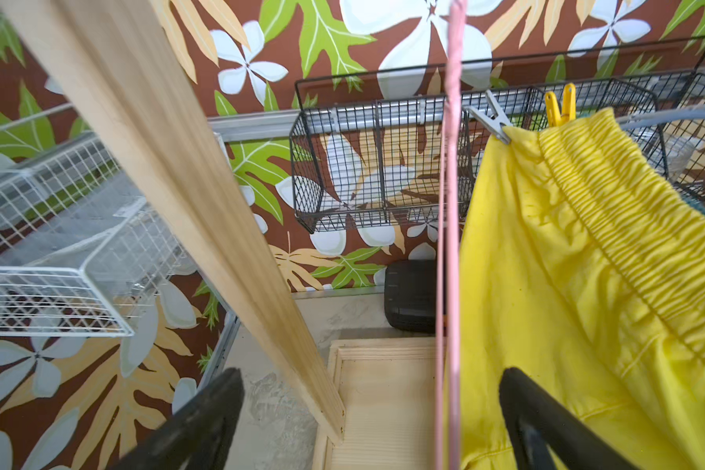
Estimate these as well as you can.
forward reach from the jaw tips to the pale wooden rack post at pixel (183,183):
0.058 m
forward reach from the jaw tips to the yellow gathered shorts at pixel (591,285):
0.083 m
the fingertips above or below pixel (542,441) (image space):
Above
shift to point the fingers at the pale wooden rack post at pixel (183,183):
Left: 0.089 m; up: 0.052 m
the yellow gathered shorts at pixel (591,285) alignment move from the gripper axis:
Right: 0.147 m; down: 0.023 m
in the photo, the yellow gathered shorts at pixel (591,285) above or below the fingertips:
Above
